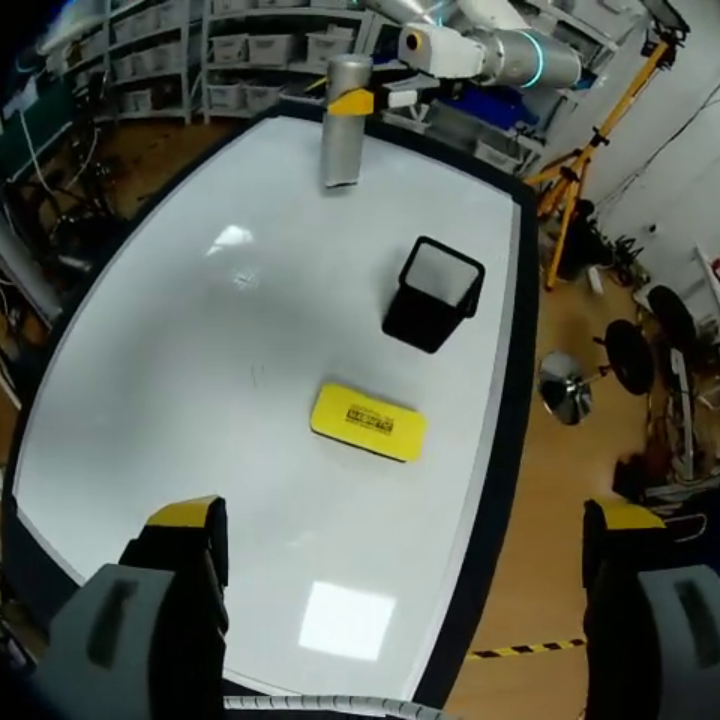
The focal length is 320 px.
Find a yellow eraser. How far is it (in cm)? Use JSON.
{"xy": [369, 423], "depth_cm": 29.9}
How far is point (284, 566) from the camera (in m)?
0.248
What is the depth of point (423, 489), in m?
0.316
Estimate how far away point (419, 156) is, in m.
0.545
